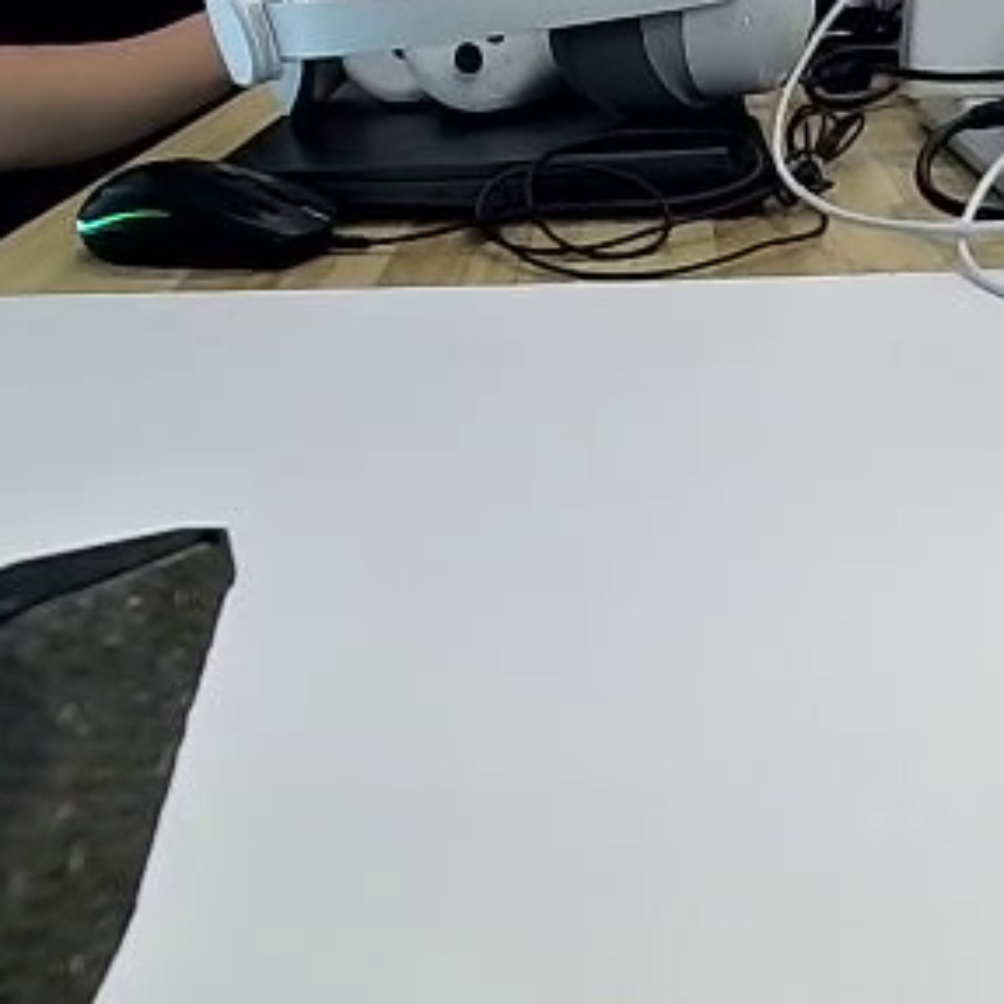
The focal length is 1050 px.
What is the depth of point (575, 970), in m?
0.169
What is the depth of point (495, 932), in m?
0.175
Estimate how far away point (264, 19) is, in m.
0.542
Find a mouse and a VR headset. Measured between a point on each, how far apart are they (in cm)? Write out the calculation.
Mouse: at (180, 211), depth ~ 46.7 cm
VR headset: at (669, 8), depth ~ 48.8 cm
Offset in the image plane ~ 23.8 cm
Depth offset = 48.8 - 46.7 = 2.1 cm
Straight-line distance = sqrt(offset in the image plane**2 + depth offset**2) = sqrt(23.8**2 + 2.1**2) = 23.9 cm
